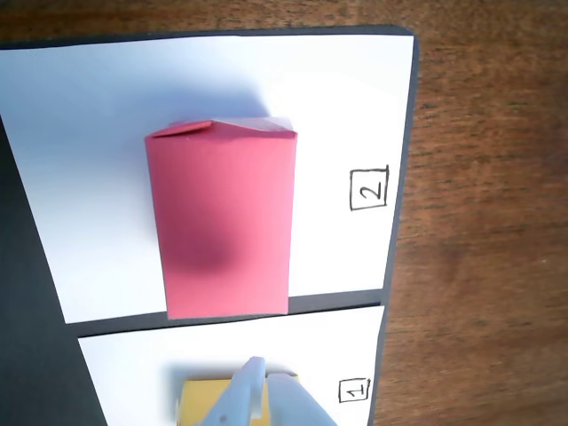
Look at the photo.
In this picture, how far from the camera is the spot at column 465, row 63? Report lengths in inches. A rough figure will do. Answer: 4 inches.
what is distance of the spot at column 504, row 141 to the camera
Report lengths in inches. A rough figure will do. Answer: 5 inches.
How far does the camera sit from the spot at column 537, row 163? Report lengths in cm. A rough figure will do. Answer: 12 centimetres.
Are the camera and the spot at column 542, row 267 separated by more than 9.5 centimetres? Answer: Yes.
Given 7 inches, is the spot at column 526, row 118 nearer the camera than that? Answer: Yes.
